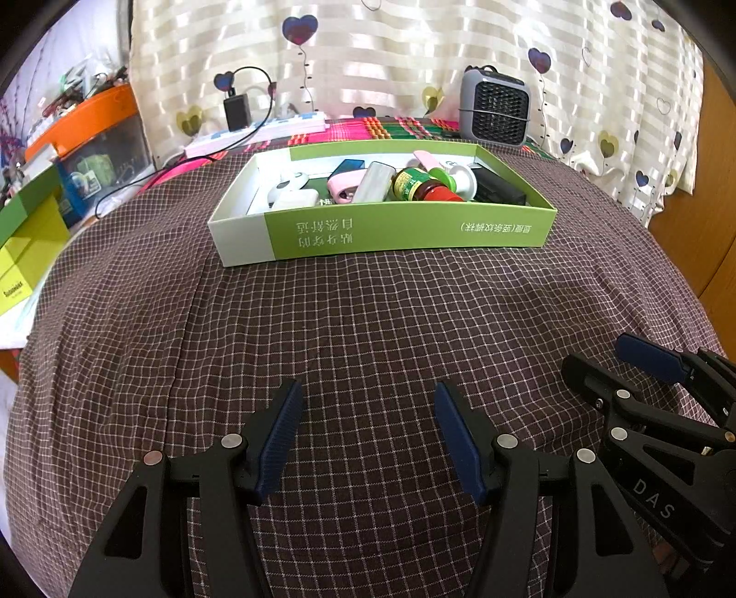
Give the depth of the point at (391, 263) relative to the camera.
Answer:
I'd say 17 cm.
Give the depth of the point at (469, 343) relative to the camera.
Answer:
I'd say 14 cm.
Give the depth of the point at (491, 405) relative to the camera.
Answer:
I'd say 12 cm.
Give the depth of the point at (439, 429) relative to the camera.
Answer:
I'd say 11 cm.
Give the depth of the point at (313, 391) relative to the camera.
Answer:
I'd say 12 cm.
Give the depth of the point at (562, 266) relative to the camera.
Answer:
I'd say 18 cm.
